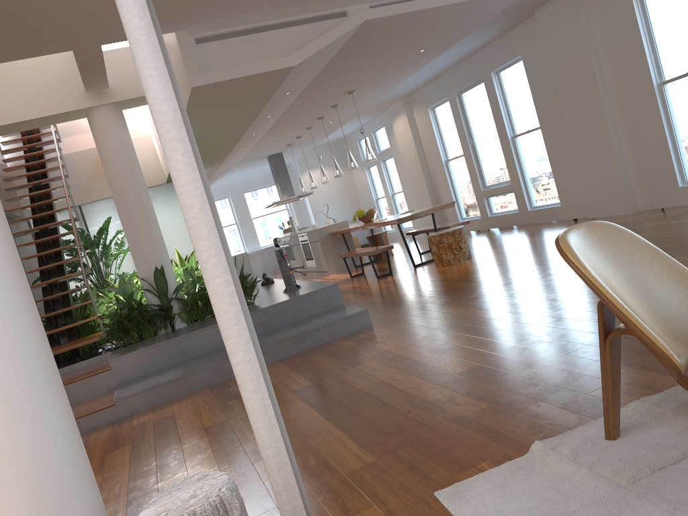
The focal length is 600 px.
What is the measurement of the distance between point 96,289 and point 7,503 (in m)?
5.81

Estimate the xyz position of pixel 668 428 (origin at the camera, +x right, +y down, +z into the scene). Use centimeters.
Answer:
(107, 56, 197)

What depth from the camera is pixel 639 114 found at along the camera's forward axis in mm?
6638

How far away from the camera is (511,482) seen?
75.9 inches

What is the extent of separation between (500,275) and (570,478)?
387 cm

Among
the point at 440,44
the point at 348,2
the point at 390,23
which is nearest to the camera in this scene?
the point at 348,2

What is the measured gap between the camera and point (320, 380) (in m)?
3.81

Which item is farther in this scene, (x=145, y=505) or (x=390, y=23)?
(x=390, y=23)

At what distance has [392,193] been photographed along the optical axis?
43.9ft

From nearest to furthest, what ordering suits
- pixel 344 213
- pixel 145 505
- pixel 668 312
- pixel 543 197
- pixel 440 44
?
1. pixel 668 312
2. pixel 145 505
3. pixel 440 44
4. pixel 543 197
5. pixel 344 213

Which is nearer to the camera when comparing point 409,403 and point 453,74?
point 409,403

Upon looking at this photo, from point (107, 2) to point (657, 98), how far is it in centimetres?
550

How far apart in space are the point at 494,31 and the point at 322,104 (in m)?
2.51

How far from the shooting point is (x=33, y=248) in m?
9.16

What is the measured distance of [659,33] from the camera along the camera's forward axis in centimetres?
626

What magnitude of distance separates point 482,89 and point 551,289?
5.65 m

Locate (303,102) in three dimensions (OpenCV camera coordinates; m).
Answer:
(-0.54, -2.06, 7.91)

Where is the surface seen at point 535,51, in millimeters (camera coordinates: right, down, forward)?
(2521, -2716, 7832)

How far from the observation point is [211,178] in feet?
36.1

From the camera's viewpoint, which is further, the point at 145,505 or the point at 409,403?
the point at 409,403

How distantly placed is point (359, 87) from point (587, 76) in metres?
2.85

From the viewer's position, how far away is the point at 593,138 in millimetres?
7199

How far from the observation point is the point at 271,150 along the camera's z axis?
1159 centimetres
